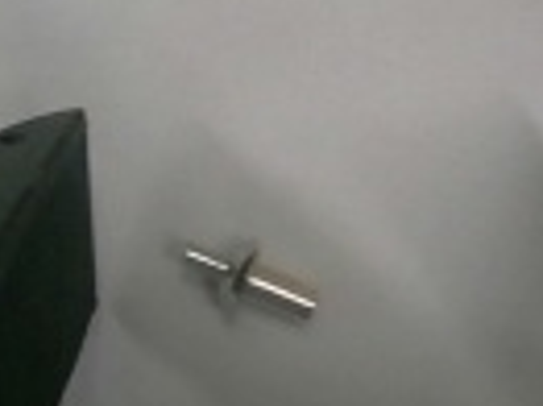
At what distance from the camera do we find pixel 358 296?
116 mm

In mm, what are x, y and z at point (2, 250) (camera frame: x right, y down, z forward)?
(-20, 3, 68)

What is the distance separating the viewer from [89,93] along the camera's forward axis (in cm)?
12.0

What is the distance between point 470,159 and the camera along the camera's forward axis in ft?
0.388

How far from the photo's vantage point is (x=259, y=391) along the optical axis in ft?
0.378

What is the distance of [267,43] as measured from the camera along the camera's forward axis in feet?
0.395

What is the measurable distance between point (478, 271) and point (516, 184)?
0.012 m

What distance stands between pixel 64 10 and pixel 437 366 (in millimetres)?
68

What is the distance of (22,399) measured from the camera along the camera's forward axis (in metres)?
0.073

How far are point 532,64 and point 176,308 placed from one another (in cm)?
5.7

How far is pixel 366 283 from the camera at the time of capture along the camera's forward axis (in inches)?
4.59

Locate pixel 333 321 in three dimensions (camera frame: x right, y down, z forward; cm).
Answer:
(0.8, 1.5, 11.6)

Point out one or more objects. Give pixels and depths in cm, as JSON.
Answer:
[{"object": "small metal pin", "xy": [250, 279], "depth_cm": 11.5}]

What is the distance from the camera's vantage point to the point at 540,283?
11.6cm
